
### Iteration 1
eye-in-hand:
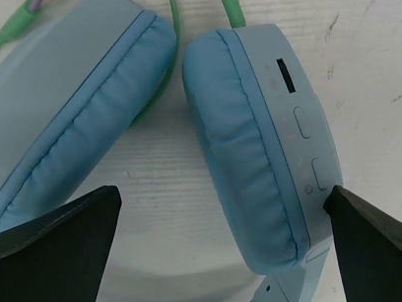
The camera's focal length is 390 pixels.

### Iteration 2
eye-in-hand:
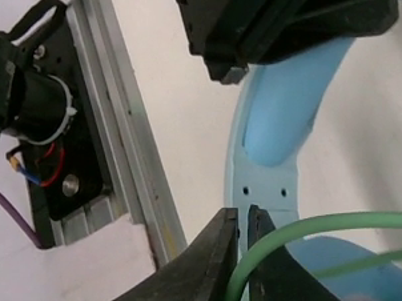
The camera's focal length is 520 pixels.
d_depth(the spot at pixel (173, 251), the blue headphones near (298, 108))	7.9 inches.
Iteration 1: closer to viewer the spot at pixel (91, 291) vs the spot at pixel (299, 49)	The spot at pixel (91, 291).
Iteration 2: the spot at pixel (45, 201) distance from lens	19.9 inches.
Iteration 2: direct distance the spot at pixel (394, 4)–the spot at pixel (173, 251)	11.2 inches.
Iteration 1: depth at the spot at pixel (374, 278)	3.9 inches.
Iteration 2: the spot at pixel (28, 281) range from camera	19.8 inches.
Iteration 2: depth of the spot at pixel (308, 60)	8.3 inches.
